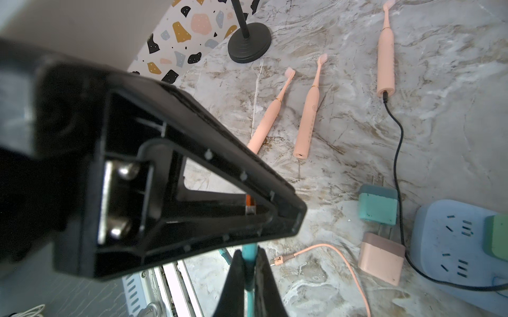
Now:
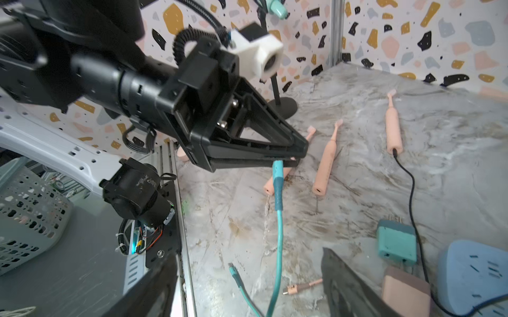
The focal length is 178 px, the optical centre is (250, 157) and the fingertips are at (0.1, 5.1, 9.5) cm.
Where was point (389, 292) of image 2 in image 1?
[367, 257]
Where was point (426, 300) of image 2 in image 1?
[399, 262]
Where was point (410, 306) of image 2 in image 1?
[384, 269]
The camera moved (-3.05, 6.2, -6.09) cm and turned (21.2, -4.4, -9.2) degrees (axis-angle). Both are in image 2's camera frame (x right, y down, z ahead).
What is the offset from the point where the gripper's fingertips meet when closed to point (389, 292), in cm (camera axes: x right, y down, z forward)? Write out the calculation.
Match in image 1: (367, 257)
Lens distortion: small
Corrected for the turn = (367, 257) rotated by (-21.2, 4.4, 9.2) degrees = (410, 419)
Disparity in y = 419 - 292 = 127 px
Pixels from centre = 419 - 157 = 262 px
Depth = (focal length × move down - pixels from centre × move ahead) / disparity = (178 × 6.2 - 262 × (-6.09)) / 127 = (1103.6 - (-1595.58)) / 127 = 2699.18 / 127 = 21.3 cm
Right of the camera ≈ 16.6 cm
Down from the camera ≈ 15.0 cm
From the fingertips = (right, down, depth) - fingertips = (16.6, 15.0, 21.3) - (0.1, 5.1, 9.5) = (16.5, 9.9, 11.8) cm
Is that point where the fingertips would close? no
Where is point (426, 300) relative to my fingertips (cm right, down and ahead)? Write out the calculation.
Match in image 1: (399, 262)
Lens distortion: small
Corrected for the turn = (399, 262) rotated by (-21.2, 4.4, 9.2) degrees = (466, 445)
Disparity in y = 445 - 300 = 145 px
Pixels from centre = 445 - 157 = 288 px
Depth = (focal length × move down - pixels from centre × move ahead) / disparity = (178 × 6.2 - 288 × (-6.09)) / 145 = (1103.6 - (-1753.92)) / 145 = 2857.52 / 145 = 19.7 cm
Right of the camera ≈ 19.5 cm
Down from the camera ≈ 14.8 cm
From the fingertips = (right, down, depth) - fingertips = (19.5, 14.8, 19.7) - (0.1, 5.1, 9.5) = (19.4, 9.7, 10.2) cm
Is that point where the fingertips would close? no
